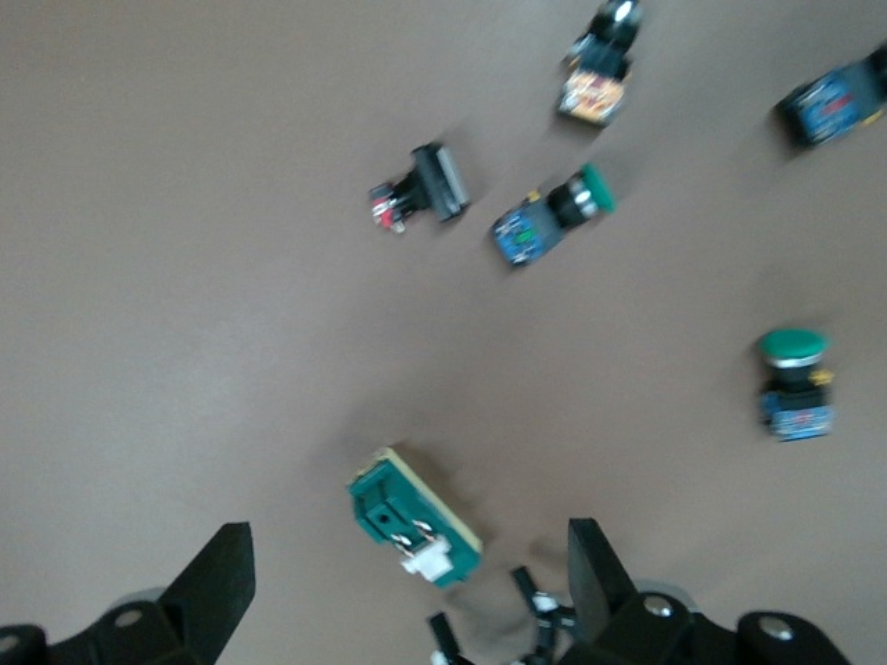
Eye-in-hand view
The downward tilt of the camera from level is 72°.
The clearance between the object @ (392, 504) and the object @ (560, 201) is 21.5cm.
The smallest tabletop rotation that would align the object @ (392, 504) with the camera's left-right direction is 49°.
